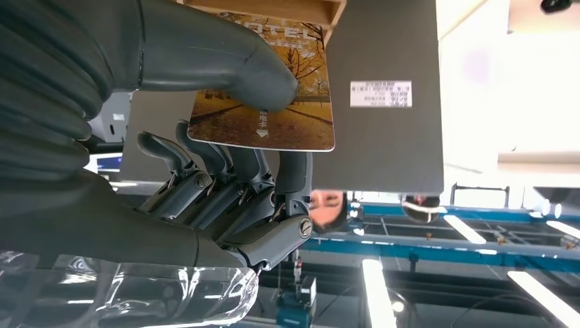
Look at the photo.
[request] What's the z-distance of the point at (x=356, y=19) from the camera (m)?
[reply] 0.340m
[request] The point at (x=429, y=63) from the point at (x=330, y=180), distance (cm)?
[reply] 16.6cm
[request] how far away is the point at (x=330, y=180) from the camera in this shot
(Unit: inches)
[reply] 12.2in
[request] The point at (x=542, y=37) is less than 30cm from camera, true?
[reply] no
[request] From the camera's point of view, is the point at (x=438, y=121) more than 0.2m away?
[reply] yes
